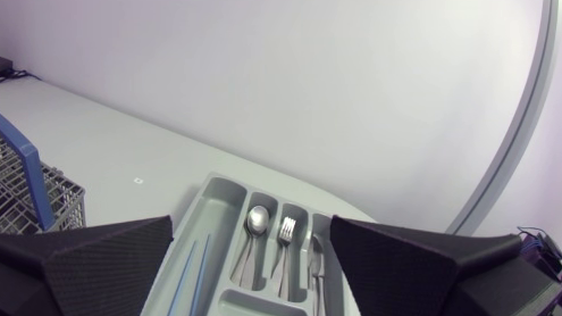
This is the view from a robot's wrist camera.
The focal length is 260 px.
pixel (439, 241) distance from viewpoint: 0.062 m.
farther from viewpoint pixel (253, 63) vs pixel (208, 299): Pixel (253, 63).
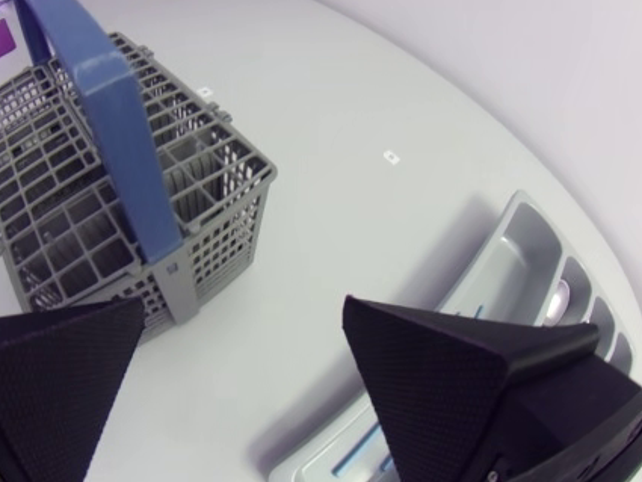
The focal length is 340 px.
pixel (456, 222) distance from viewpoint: 0.359 m.
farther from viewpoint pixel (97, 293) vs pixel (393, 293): Pixel (393, 293).
